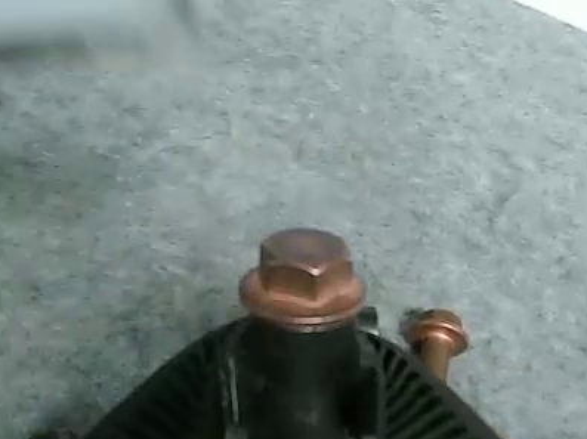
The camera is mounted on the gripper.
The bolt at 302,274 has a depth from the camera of 10.4 centimetres.
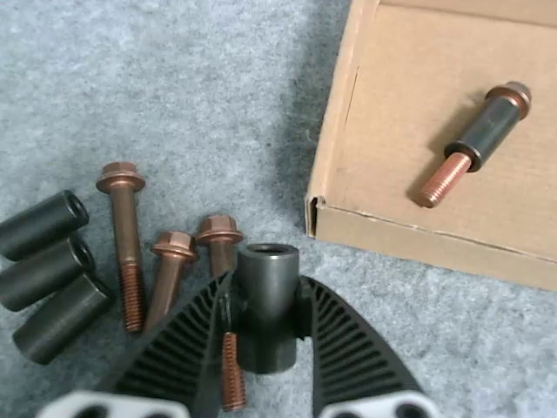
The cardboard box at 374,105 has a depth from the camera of 20.0 centimetres.
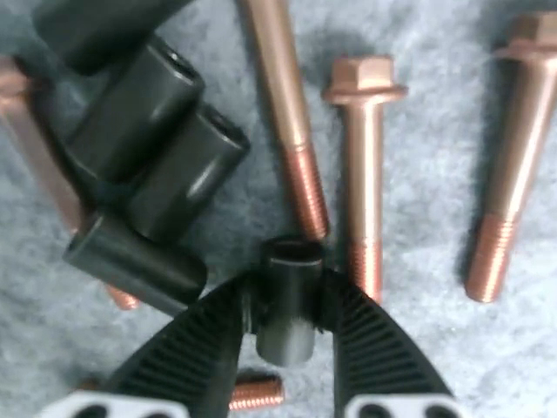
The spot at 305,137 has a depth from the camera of 9.7 centimetres.
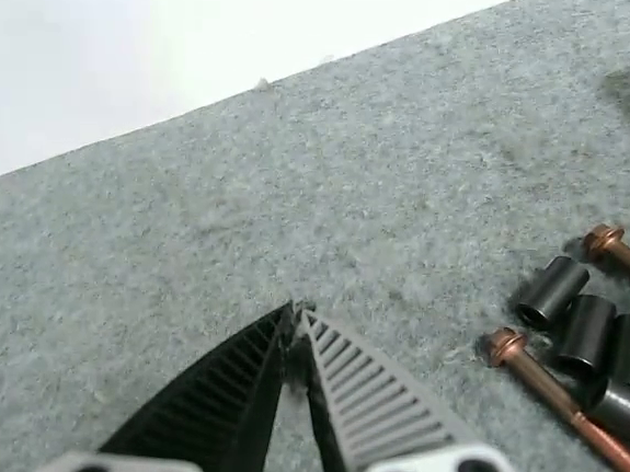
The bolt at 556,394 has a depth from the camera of 20.2 centimetres.
